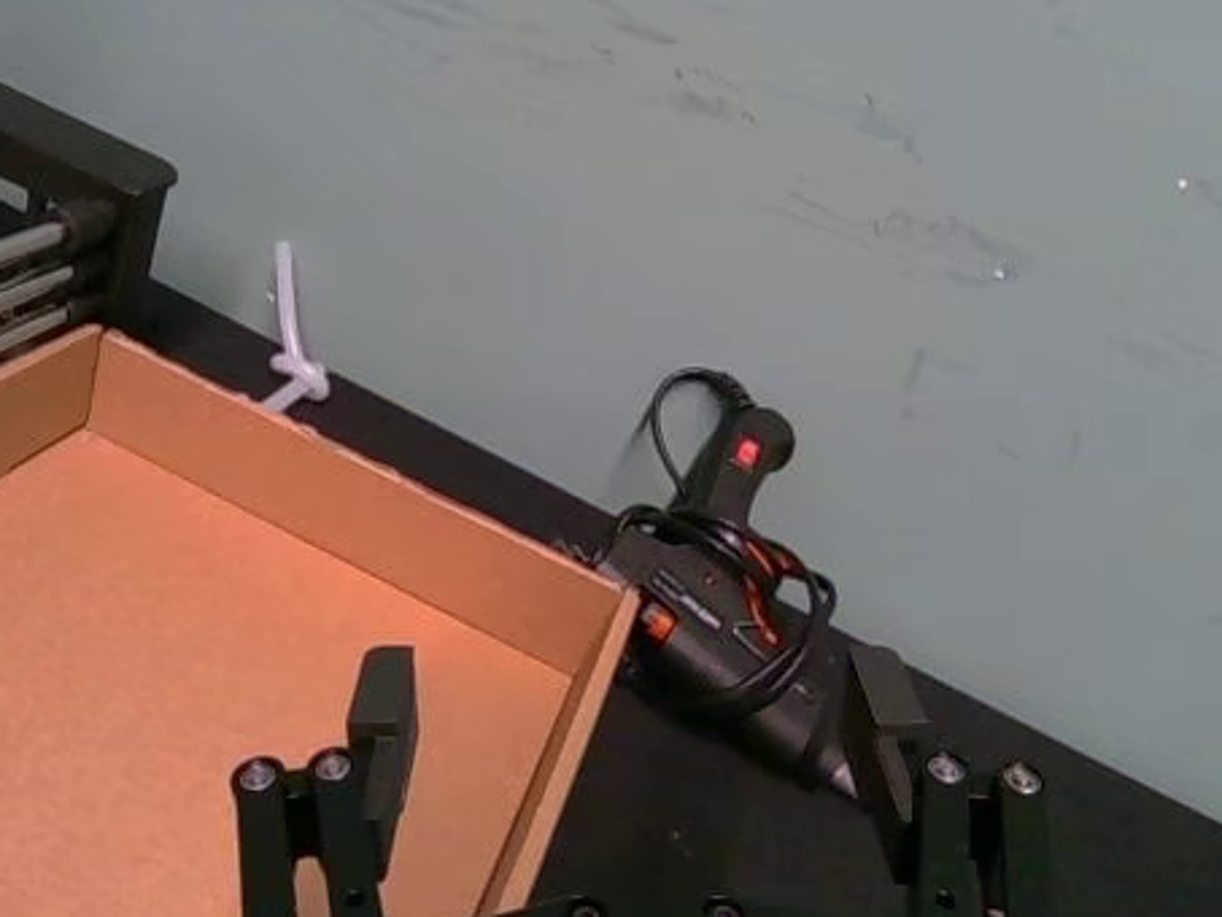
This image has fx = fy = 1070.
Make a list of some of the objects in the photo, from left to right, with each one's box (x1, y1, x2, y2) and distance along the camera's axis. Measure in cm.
- white plastic tube: [264, 240, 329, 413]; 41.8 cm
- black heat gun: [599, 369, 858, 798]; 34.0 cm

